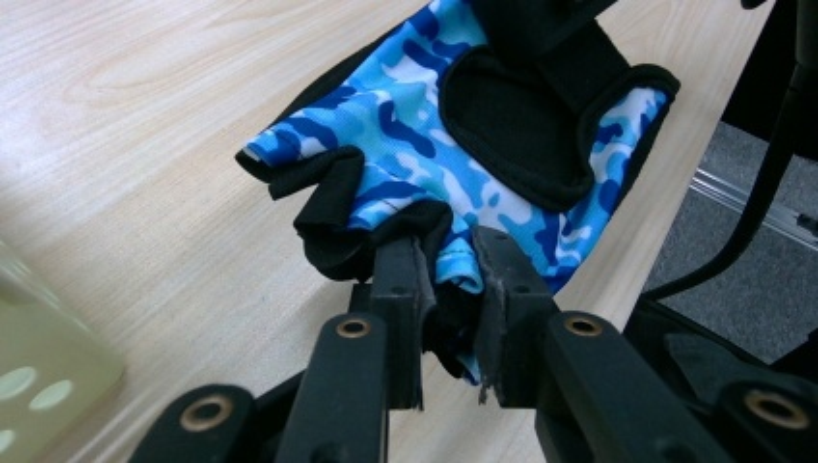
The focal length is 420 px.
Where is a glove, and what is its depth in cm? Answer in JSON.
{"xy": [450, 136], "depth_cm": 9.9}
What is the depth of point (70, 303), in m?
0.143
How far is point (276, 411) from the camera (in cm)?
6.4
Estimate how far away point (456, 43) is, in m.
0.101
